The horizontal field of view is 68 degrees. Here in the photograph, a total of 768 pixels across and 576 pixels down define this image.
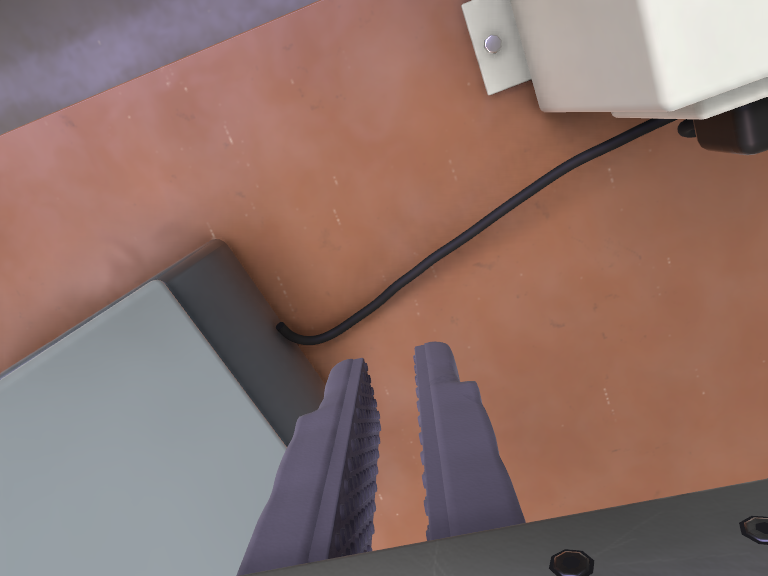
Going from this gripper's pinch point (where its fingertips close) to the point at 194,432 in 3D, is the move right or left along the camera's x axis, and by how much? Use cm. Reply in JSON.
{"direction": "left", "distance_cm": 8.5}

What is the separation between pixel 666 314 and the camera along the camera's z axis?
0.358 meters

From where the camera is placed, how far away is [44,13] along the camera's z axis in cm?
100.6

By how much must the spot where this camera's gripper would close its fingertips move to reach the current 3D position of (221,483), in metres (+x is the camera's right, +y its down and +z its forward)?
(-0.074, 0.053, 0.060)

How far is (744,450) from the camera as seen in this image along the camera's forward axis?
1.266ft

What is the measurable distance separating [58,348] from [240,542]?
110 mm

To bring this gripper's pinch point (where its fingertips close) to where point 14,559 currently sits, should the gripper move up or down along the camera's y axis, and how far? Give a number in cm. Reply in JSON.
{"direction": "down", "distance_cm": 5.7}

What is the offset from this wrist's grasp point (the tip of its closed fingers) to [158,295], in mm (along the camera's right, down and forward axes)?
(-102, -28, 62)

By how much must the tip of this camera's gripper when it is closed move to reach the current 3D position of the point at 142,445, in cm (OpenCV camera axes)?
(-10.0, 3.1, 4.1)

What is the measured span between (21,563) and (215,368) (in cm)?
9.9

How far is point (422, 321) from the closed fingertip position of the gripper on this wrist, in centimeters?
18.2

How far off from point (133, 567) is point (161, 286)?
111mm

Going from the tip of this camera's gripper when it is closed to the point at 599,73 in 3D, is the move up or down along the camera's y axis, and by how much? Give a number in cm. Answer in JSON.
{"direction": "up", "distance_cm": 11.3}

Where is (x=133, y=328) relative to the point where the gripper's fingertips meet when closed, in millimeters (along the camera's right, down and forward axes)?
(-108, -15, 51)

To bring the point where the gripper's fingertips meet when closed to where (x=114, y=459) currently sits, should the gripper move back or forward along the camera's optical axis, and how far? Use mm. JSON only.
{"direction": "forward", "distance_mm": 32}

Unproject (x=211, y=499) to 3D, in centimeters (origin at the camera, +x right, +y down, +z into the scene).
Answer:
(-7.3, 8.9, 23.8)

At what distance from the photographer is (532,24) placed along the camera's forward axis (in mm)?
277

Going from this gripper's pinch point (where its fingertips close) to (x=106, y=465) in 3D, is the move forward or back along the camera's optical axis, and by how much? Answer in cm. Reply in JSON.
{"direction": "forward", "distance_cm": 2.9}

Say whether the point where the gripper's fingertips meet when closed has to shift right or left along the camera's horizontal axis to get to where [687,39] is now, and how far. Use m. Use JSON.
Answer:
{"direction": "right", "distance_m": 0.085}

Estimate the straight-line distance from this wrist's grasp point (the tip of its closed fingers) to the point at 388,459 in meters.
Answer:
0.230
